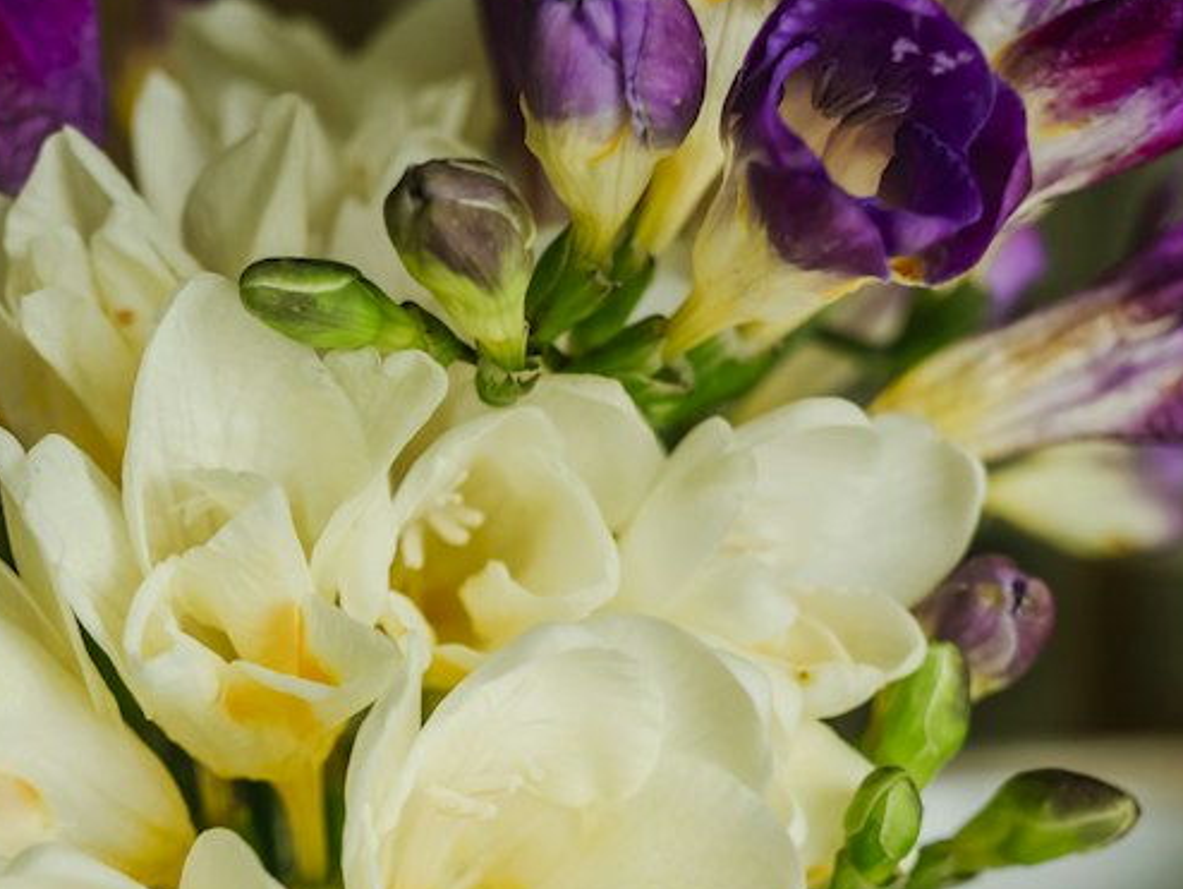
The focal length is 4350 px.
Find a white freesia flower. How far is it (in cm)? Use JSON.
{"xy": [235, 535], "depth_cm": 40.6}
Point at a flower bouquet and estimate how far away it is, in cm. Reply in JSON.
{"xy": [307, 837], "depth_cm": 43.1}
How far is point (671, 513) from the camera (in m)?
0.415
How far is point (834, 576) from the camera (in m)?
0.434
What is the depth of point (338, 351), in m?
0.413
